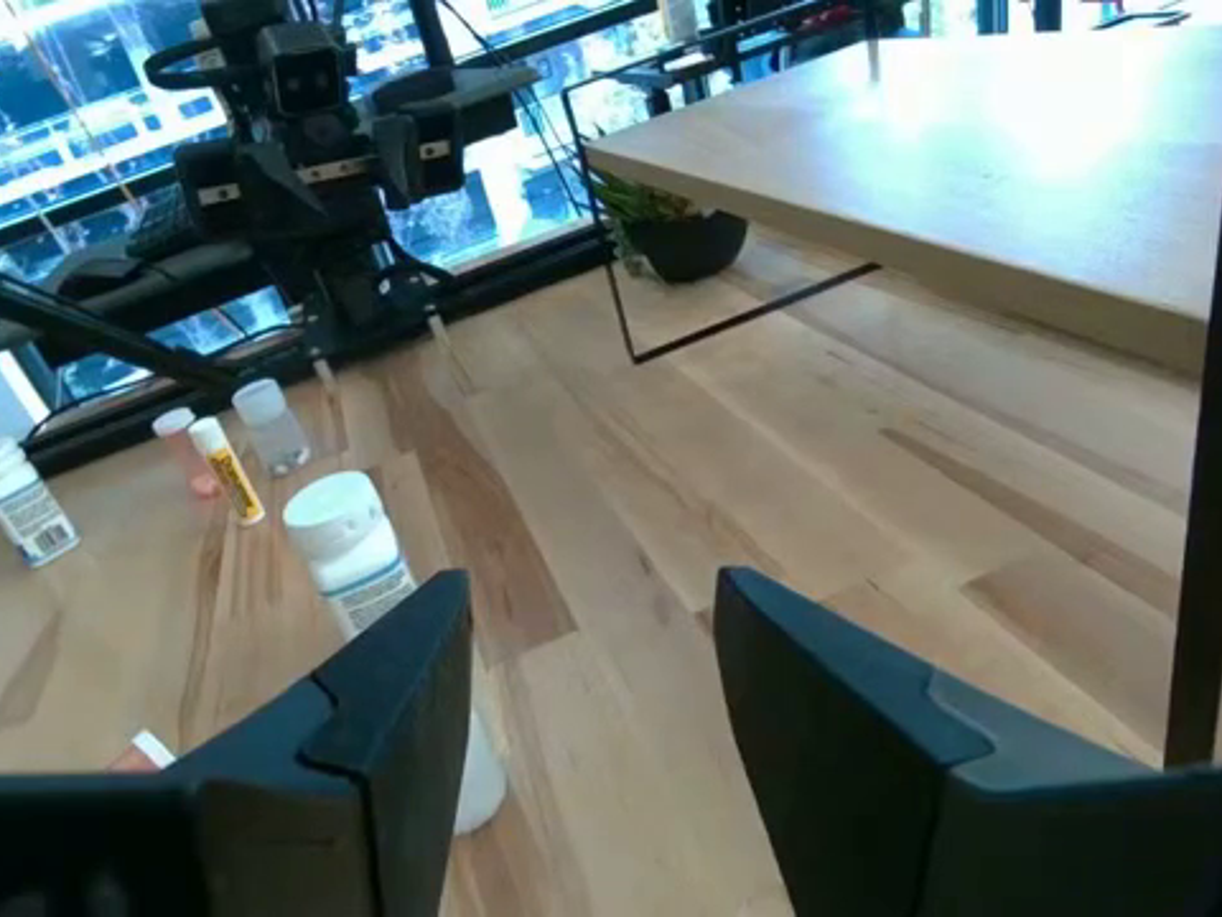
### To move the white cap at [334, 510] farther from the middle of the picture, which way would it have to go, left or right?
left

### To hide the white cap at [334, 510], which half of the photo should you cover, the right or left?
left

